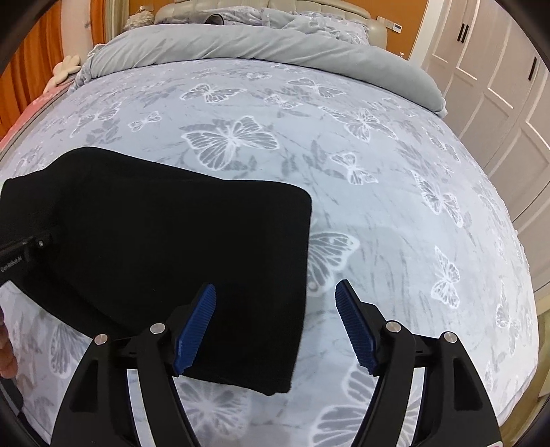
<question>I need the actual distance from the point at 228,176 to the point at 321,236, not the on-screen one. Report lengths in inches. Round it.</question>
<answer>5</answer>
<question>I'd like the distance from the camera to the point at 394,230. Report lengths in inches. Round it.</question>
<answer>9</answer>
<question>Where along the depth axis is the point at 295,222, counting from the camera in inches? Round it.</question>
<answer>7</answer>
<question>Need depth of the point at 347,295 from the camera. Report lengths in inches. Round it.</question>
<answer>4</answer>
